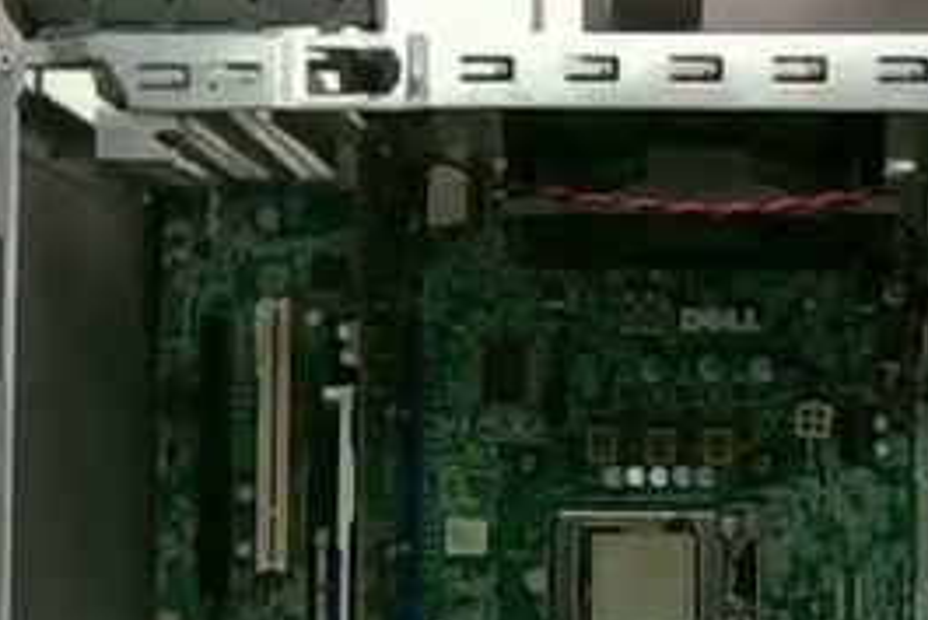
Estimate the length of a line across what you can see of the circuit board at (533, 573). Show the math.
Real size ≈ 24.2 cm
Opposite edges: (158, 569), (914, 578)
Apparent size = √((914 - 158)² + (578 - 569)²) = 756 px
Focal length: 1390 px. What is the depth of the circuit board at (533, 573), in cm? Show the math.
Distance = focal length · real size / apparent size = 1390 · 24.2 / 756 = 44.5 cm
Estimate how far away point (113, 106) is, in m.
0.31
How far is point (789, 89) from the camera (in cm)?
29.1
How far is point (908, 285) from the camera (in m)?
0.45
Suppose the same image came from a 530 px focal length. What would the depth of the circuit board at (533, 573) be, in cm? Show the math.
Distance = focal length · real size / apparent size = 530 · 24.2 / 756 = 17.0 cm
